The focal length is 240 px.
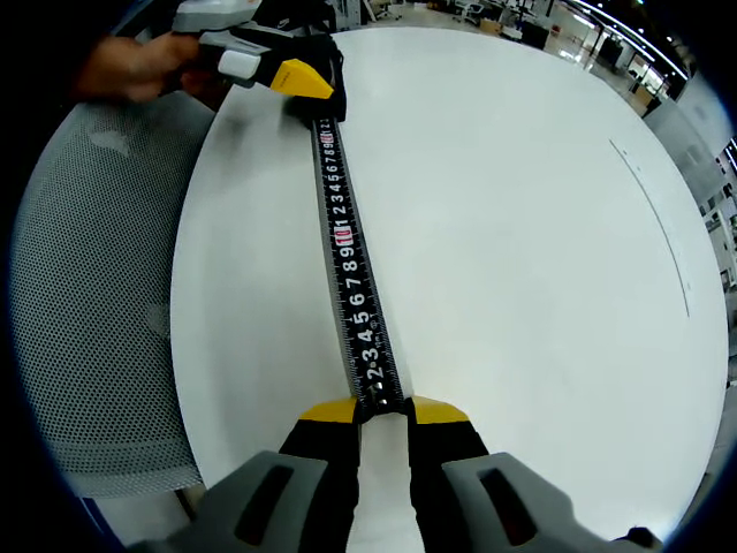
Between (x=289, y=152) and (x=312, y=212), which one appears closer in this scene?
(x=312, y=212)

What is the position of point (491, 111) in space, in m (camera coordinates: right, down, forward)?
(0.124, -0.193, 0.200)

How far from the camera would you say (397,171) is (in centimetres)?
17.1

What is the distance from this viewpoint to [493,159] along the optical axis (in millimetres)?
176

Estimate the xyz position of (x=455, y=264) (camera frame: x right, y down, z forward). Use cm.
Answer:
(4.8, -1.3, 14.9)

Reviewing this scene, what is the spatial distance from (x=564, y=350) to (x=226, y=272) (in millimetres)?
246

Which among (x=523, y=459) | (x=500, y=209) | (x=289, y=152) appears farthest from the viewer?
(x=289, y=152)

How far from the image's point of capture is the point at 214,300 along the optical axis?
146mm

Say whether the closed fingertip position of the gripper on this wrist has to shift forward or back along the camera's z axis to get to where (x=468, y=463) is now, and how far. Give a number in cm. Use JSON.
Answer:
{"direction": "back", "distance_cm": 7.1}

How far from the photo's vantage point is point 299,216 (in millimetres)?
162

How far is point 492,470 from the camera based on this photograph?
0.161 feet

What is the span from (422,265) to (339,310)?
5.8cm

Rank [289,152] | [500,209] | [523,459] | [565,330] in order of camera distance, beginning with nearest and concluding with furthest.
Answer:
1. [523,459]
2. [565,330]
3. [500,209]
4. [289,152]

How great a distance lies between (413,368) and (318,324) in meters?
0.061

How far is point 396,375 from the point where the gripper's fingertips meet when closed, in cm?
1.7

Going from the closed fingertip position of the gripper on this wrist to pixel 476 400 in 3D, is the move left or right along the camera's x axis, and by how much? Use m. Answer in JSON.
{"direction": "right", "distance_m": 0.053}

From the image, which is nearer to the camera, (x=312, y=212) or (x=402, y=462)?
(x=402, y=462)

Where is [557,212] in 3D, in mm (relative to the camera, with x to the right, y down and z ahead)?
(152, -61, 160)

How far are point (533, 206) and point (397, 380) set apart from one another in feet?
0.545

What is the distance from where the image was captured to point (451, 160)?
0.174 metres

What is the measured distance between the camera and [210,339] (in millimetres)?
138

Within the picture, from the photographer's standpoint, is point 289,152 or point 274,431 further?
point 289,152

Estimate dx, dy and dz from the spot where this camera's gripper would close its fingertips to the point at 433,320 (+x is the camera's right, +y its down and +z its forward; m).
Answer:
(0.028, -0.041, 0.014)

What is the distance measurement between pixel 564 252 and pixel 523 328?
76 millimetres

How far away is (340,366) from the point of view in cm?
13.3

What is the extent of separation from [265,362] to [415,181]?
161 mm

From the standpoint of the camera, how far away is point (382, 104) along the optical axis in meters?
0.201
